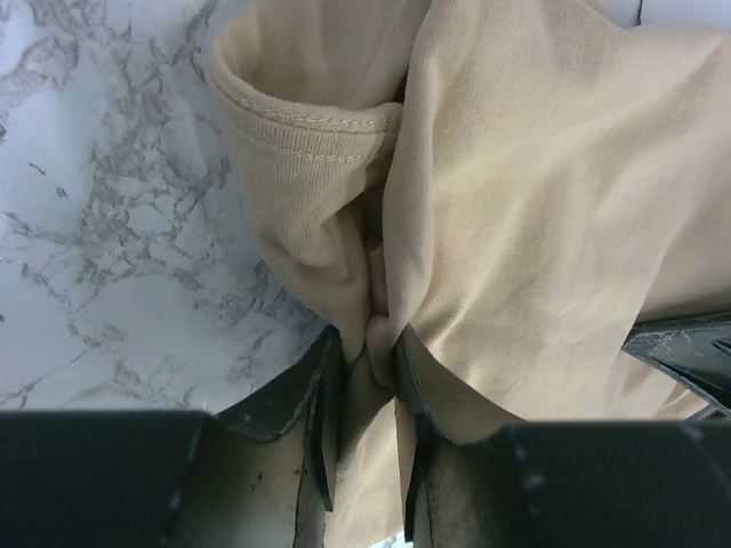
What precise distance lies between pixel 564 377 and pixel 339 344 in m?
0.112

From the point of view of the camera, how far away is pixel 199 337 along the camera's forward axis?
126 mm

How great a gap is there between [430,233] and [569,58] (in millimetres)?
69

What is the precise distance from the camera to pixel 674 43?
15.9cm

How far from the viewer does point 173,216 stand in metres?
0.109

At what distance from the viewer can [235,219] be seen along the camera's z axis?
4.64 inches

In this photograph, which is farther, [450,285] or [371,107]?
[450,285]

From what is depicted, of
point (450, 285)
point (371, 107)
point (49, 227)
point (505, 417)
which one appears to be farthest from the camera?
point (450, 285)

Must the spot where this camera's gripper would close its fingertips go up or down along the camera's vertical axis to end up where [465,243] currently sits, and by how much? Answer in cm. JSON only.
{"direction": "up", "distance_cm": 2.9}

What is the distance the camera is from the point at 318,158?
0.106 metres

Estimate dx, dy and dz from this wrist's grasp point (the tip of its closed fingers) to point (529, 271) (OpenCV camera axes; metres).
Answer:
(0.058, -0.020, 0.010)

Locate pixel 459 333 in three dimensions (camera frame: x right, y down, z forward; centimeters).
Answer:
(3.1, 2.1, 15.9)

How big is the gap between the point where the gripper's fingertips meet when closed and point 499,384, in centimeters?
6.2

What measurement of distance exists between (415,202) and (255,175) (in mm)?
41

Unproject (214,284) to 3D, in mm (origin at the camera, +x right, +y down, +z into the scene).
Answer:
(-43, 3, 122)

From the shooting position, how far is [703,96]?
0.583ft

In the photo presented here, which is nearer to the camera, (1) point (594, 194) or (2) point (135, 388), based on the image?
(2) point (135, 388)

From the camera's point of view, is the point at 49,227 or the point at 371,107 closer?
the point at 49,227

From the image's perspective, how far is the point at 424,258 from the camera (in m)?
0.123

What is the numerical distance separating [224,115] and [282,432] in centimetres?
7.3

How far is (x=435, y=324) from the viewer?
0.153 meters

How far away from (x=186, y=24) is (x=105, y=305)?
6.8 cm

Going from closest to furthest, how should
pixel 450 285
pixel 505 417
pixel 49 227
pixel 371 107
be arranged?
pixel 505 417 → pixel 49 227 → pixel 371 107 → pixel 450 285

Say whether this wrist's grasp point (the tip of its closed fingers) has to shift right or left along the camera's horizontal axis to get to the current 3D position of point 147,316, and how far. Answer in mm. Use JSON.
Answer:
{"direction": "left", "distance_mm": 57}

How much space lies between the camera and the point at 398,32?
11.5 centimetres

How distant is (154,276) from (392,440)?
0.094 metres

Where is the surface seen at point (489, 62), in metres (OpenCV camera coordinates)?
(0.031, -0.056, 0.117)
